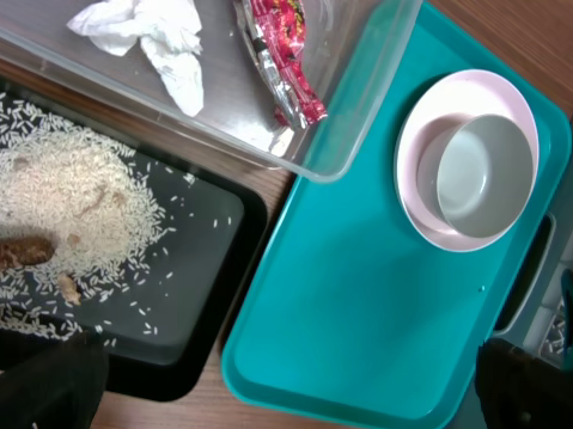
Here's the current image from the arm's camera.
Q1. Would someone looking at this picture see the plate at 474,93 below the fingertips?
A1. No.

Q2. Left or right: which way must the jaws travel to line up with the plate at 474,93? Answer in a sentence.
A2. In this image, the plate at 474,93 sits on the gripper's right.

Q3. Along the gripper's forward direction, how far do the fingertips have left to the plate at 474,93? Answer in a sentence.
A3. Looking down the gripper's axis, the fingertips are behind the plate at 474,93 by 343 mm.

